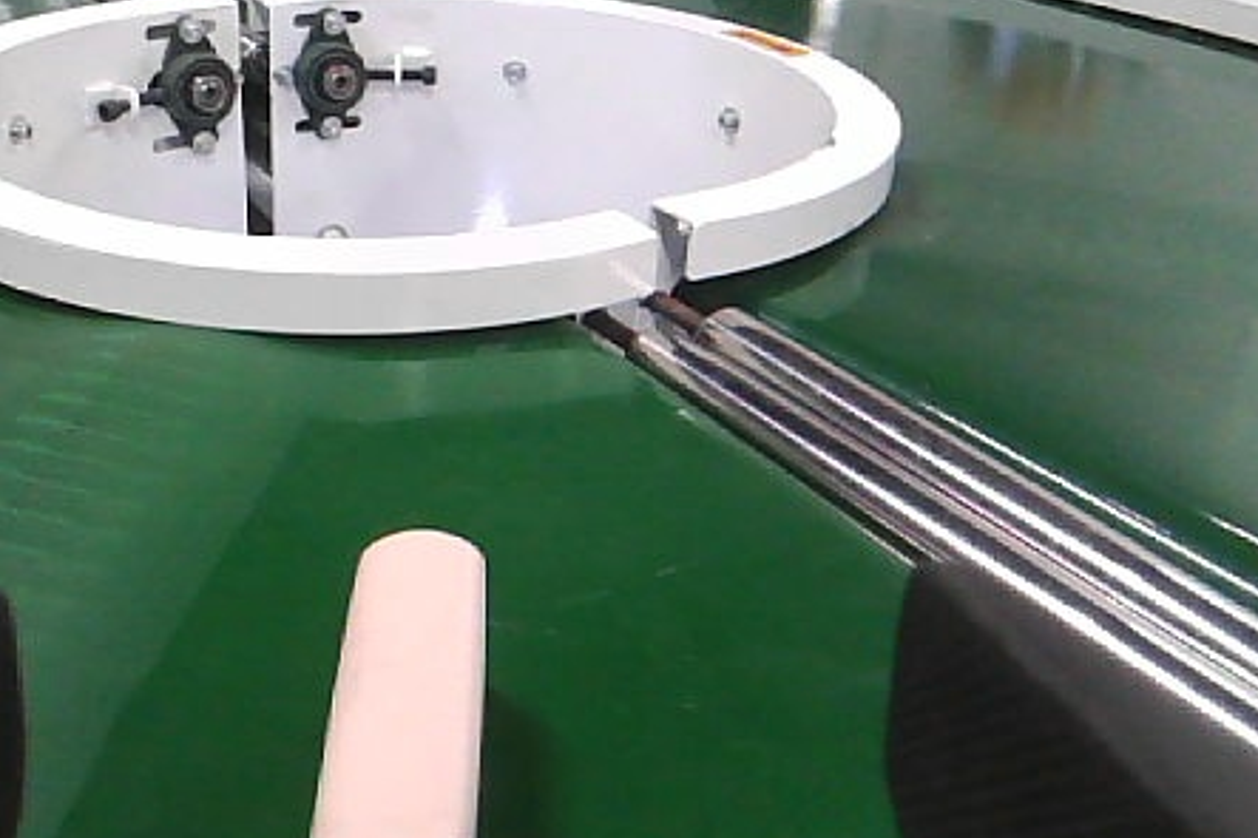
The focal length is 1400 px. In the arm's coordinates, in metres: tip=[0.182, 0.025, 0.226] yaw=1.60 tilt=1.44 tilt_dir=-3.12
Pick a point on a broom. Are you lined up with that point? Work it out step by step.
Broom: pixel (398, 774)
Spot straight below the gripper: below the picture
Gap right in the picture ≈ -0.002 m
Gap up in the picture ≈ 0.145 m
Picture right, in the arm's axes = (cos(yaw), sin(yaw)) = (cos(1.60), sin(1.60)) = (-0.029, 1.000)
Picture up, in the arm's axes = (-sin(yaw), cos(yaw)) = (-1.000, -0.029)
Move = gap right × picture right + gap up × picture up = -0.002 × (-0.029, 1.000) + 0.145 × (-1.000, -0.029) = (-0.145, -0.006) m
New position = tip + move = (0.182, 0.025) + (-0.145, -0.006) = (0.037, 0.019) m
Distance to move = √((-0.145)² + (-0.006)²) = 0.145 m
Lined up (within 0.02 m)? 0.145 ≥ 0.02, so no
